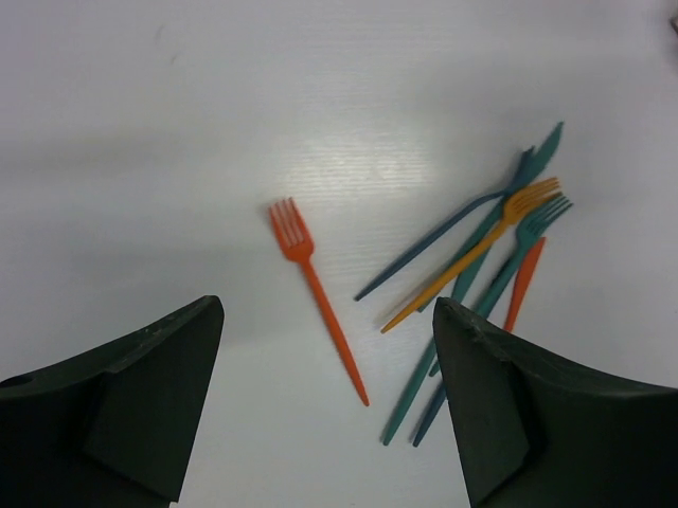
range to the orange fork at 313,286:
29.6 centimeters
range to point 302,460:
32.5 centimeters
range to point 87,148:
25.0 centimeters
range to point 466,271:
32.5 centimeters
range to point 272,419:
31.2 centimeters
